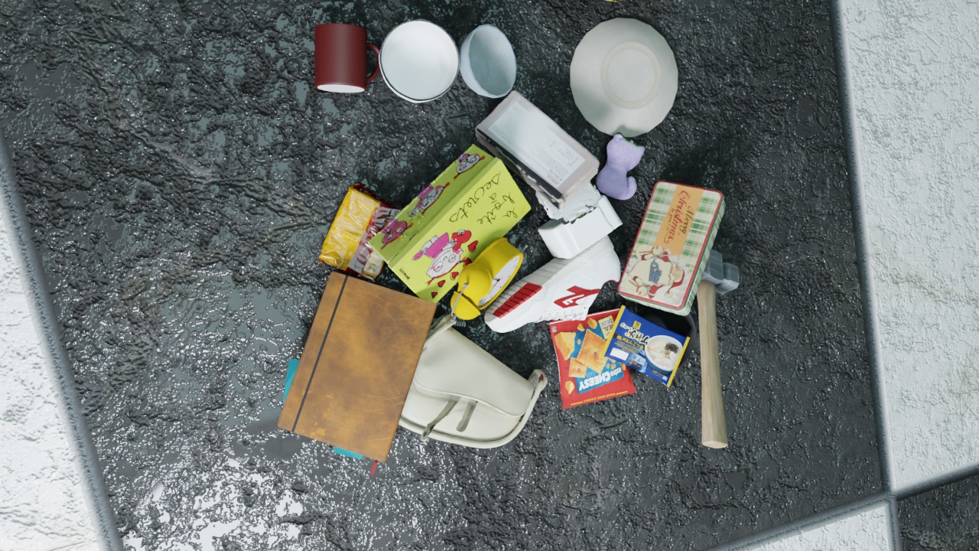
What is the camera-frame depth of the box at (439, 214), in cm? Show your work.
Edge pixels: (397, 276), (509, 172)
Physical size across the line of sight ≈ 22.6 cm
Size in the image = √((509 - 397)² + (276 - 172)²) = 153 px
Focal length ≈ 700 px
Distance = focal length · physical size / size in the image = 700 · 22.6 / 153 = 103.4 cm
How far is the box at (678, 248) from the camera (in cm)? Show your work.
Edge pixels: (692, 185), (650, 306)
Physical size across the line of sight ≈ 20.4 cm
Size in the image = √((692 - 650)² + (306 - 185)²) = 128 px
Distance = focal length · physical size / size in the image = 700 · 20.4 / 128 = 111.6 cm
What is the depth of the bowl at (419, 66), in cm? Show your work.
Edge pixels: (419, 19), (419, 103)
Physical size across the line of sight ≈ 12.3 cm
Size in the image = 103 - 19 = 84 px
Distance = focal length · physical size / size in the image = 700 · 12.3 / 84 = 102.5 cm
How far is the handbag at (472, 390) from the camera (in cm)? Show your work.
Edge pixels: (417, 363), (528, 420)
Physical size across the line of sight ≈ 18.9 cm
Size in the image = √((528 - 417)² + (420 - 363)²) = 125 px
Distance = focal length · physical size / size in the image = 700 · 18.9 / 125 = 105.8 cm
